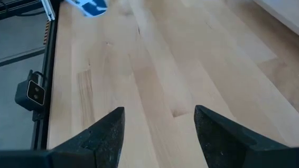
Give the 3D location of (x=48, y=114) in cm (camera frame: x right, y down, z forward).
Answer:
(-20.9, 6.4, 34.5)

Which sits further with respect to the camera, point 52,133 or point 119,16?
point 119,16

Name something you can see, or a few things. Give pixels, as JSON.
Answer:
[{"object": "patterned mug", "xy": [85, 1]}]

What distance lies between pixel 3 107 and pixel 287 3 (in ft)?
6.319

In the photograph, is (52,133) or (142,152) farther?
(52,133)

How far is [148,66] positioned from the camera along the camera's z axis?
376 mm

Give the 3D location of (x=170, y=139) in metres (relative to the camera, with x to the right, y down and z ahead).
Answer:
(0.035, 0.090, 0.281)

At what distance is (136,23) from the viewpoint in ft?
1.532

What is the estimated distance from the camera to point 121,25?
473 mm

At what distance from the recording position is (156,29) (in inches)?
17.36

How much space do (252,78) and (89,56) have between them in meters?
0.356

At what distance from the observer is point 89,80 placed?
1.235 feet

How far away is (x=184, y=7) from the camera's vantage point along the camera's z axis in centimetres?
47.8

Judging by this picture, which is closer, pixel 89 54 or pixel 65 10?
pixel 89 54

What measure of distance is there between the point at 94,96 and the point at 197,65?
0.221 metres

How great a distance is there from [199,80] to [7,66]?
83.86 inches

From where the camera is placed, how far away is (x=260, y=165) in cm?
5.8

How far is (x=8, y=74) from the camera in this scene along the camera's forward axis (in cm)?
166.0
